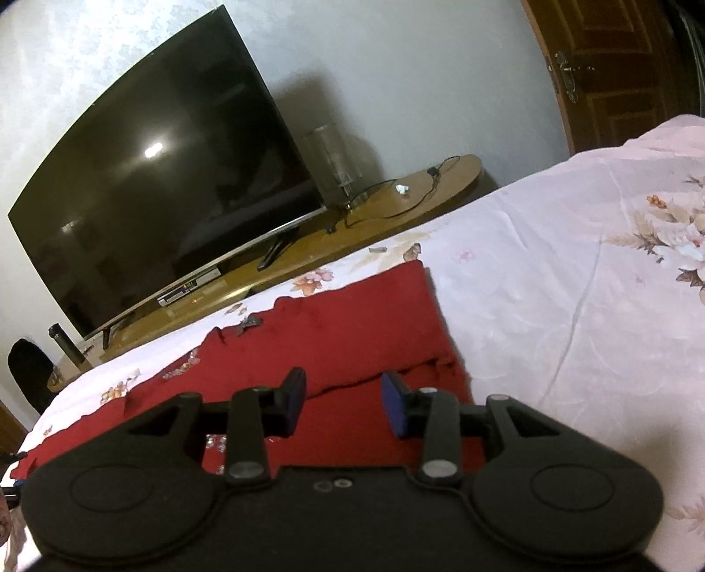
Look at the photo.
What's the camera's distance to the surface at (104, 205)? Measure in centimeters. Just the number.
84
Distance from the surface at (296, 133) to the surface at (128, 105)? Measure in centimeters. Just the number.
58
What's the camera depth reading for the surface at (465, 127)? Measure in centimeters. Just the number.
100
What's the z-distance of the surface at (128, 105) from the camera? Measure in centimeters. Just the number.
68
